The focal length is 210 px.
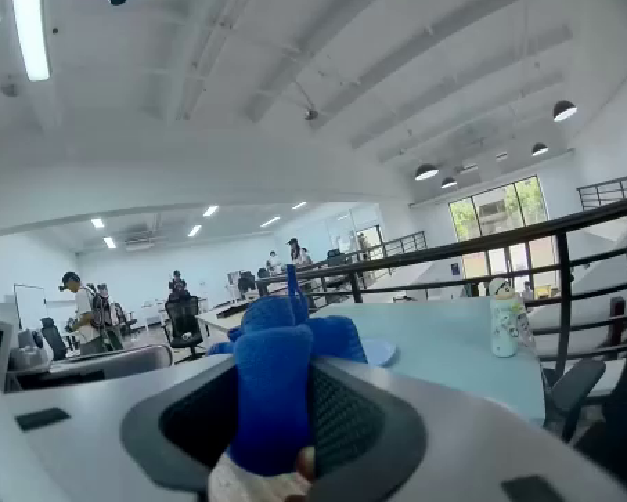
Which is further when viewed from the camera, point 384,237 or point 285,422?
point 384,237

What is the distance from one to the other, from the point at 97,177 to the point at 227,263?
449.9 centimetres

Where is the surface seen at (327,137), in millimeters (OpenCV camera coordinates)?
(365, -2500, 4298)

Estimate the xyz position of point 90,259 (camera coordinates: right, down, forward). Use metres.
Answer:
(-5.700, 0.237, 3.516)

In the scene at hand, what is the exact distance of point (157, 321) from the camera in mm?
4495

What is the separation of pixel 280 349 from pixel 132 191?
8.578 ft

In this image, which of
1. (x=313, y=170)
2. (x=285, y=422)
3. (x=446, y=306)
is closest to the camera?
(x=285, y=422)

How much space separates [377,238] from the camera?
574.1 centimetres

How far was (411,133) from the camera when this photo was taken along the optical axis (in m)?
4.440

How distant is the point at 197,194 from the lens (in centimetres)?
222.4

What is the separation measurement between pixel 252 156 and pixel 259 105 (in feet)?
2.707

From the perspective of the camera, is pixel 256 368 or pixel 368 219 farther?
pixel 368 219

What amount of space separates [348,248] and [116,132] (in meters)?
5.240

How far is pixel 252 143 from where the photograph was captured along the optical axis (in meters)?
2.957

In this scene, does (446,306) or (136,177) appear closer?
(446,306)

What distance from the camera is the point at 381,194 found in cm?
547.5

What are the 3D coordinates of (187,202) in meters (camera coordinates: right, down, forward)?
(-1.481, -0.587, 2.140)

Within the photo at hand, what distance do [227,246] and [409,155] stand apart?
590.0cm

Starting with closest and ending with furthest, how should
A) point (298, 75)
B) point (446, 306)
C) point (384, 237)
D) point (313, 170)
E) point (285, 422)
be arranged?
point (285, 422), point (446, 306), point (298, 75), point (313, 170), point (384, 237)

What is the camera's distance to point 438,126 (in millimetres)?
4387

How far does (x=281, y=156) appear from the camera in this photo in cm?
333.1

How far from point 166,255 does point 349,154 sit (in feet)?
18.182

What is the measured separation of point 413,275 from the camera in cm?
611.8
